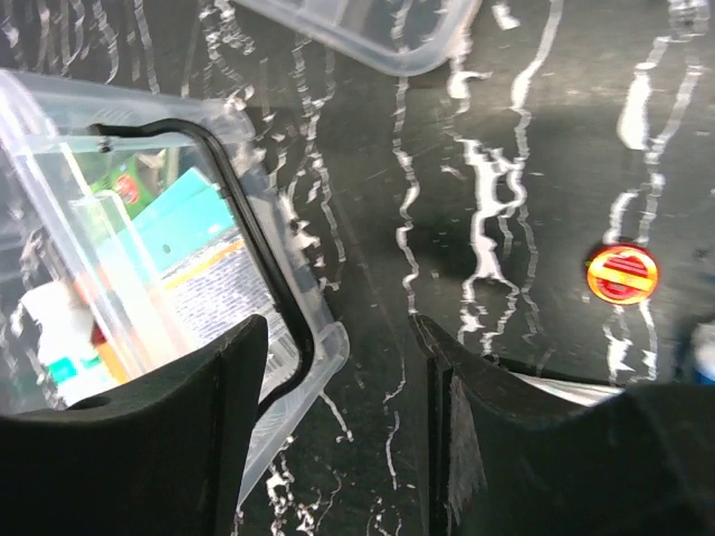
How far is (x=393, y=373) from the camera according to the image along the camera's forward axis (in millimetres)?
237

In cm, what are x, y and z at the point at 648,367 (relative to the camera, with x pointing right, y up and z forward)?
(12.8, -4.2, 19.1)

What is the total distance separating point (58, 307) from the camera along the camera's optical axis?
0.870 ft

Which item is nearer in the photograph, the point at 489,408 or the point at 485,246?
the point at 489,408

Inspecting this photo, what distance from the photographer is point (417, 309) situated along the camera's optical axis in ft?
0.727

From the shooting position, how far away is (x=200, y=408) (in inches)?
3.21

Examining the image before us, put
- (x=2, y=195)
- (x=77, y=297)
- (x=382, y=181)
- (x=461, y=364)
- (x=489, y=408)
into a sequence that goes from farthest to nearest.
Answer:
(x=2, y=195) → (x=77, y=297) → (x=382, y=181) → (x=461, y=364) → (x=489, y=408)

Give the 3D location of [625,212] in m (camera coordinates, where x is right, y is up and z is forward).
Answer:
(0.109, 0.024, 0.177)

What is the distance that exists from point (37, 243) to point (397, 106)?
27.2 centimetres

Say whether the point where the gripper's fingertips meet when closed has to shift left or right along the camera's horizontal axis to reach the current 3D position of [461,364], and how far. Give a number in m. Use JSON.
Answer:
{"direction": "right", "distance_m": 0.030}

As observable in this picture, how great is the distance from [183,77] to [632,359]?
258 millimetres

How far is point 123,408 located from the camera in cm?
6.8

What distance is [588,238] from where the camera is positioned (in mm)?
185

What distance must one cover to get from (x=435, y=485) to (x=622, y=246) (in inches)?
5.40

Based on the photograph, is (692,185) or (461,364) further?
(692,185)

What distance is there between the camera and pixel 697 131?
0.530 ft

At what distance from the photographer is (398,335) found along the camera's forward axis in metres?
0.229

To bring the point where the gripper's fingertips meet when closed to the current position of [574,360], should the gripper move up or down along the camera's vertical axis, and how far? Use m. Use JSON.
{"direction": "down", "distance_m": 0.024}

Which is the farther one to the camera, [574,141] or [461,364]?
[574,141]

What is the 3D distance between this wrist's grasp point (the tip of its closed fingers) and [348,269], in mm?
81

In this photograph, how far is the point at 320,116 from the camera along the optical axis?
21.0 cm

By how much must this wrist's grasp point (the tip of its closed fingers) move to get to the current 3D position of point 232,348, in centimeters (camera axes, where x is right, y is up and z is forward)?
(-2.2, -0.2, -4.4)

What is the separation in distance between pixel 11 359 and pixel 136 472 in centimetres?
39.9

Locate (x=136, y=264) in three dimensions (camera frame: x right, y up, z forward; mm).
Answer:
(-108, 4, 214)

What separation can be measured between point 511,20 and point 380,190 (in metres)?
0.087

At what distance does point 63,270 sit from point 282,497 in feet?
0.710

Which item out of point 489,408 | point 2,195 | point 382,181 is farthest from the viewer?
point 2,195
